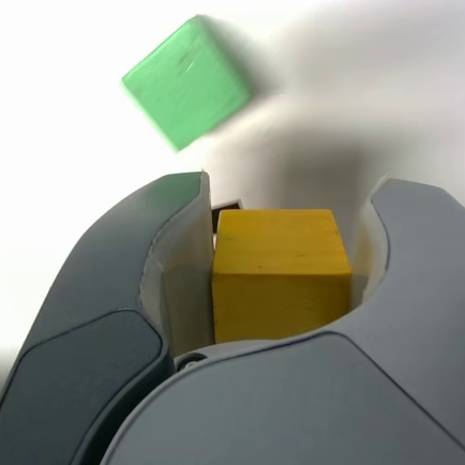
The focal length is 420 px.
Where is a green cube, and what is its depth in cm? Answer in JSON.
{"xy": [188, 86], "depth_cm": 17.1}
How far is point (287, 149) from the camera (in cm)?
22.2
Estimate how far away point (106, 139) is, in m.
0.23
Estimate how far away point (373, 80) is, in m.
0.20
